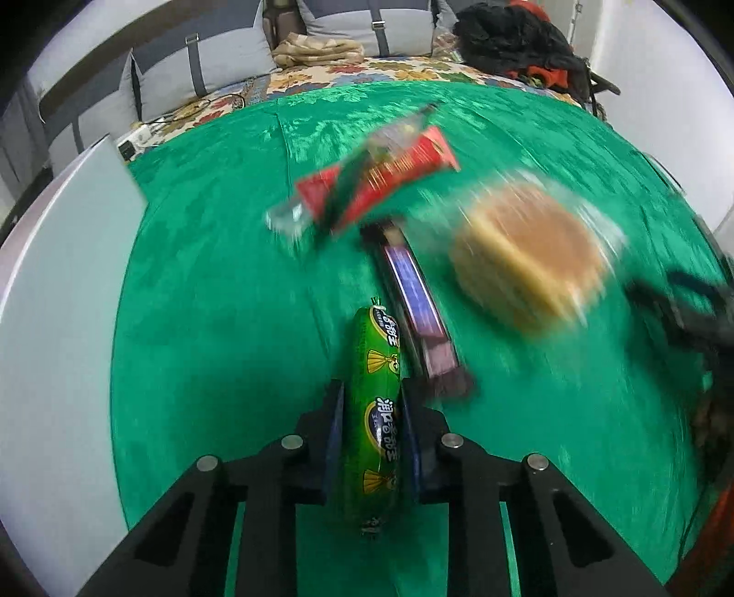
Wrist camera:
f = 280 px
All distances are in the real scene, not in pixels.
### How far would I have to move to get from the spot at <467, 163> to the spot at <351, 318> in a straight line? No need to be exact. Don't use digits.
seven inches

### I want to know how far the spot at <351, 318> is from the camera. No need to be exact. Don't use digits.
six inches

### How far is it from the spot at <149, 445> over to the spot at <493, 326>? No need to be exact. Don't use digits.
eight inches

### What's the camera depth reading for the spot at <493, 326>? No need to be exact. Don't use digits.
six inches

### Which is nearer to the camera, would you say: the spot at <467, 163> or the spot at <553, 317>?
the spot at <553, 317>

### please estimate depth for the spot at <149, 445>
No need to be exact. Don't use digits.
four inches

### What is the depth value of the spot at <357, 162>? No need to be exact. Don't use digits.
five inches

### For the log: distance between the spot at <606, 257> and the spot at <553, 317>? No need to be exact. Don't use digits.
two inches

